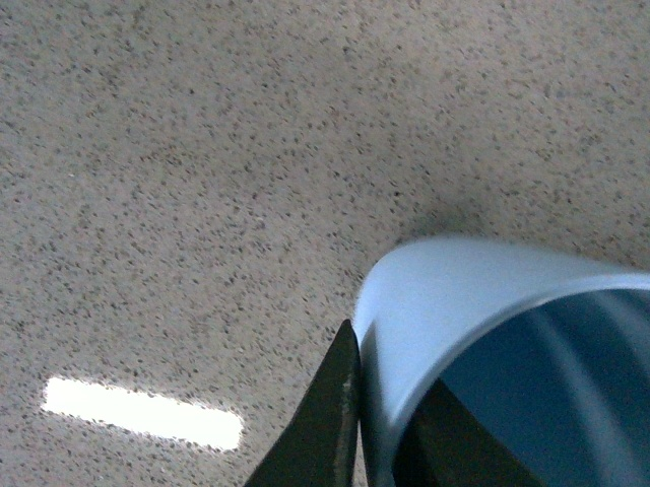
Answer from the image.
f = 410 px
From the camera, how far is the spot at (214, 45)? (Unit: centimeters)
About 19.1 centimeters

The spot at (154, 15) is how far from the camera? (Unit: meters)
About 0.192 meters

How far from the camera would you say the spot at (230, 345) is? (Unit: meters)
About 0.195 meters

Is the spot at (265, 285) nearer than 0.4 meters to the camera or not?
Yes

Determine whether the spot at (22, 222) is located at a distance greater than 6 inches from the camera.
Yes

